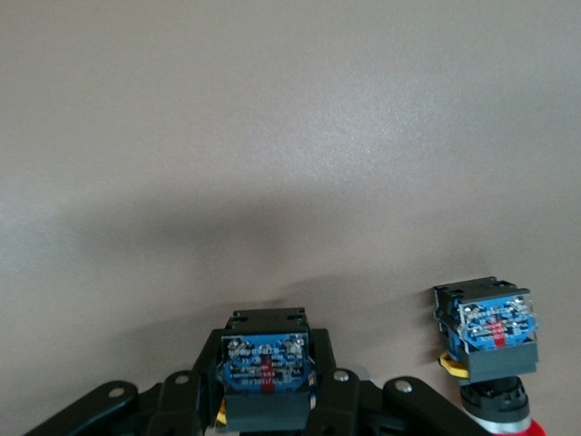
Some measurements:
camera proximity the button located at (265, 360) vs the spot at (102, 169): button located at (265, 360)
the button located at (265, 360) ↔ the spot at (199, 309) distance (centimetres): 5.9
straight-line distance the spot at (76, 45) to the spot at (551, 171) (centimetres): 24.3
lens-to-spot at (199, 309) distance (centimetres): 18.2
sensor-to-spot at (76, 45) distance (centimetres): 16.7
